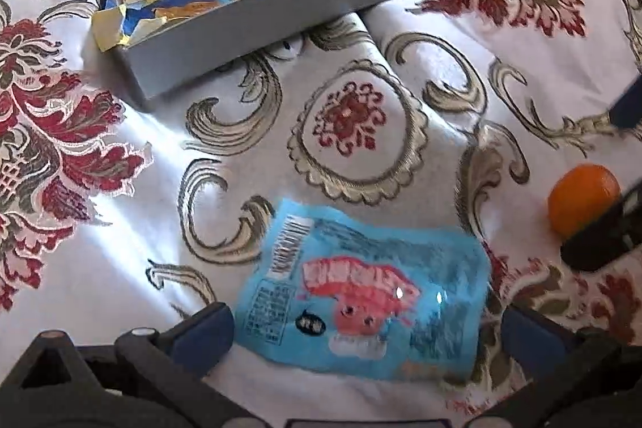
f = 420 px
Operator: Would turning the camera right swing it away from or toward the floral cloth at x=88, y=216?
Robot: Away from
Operator: Is the floral cloth at x=88, y=216 closer to the image's left edge than to its right edge?
Robot: Yes
